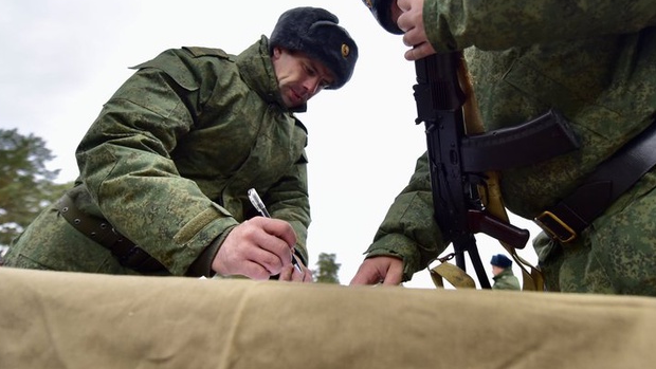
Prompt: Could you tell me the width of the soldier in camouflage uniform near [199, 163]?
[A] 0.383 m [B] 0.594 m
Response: [B] 0.594 m

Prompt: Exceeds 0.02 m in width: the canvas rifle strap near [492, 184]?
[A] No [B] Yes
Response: [B] Yes

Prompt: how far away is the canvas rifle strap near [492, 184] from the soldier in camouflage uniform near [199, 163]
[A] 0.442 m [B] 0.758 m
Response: [B] 0.758 m

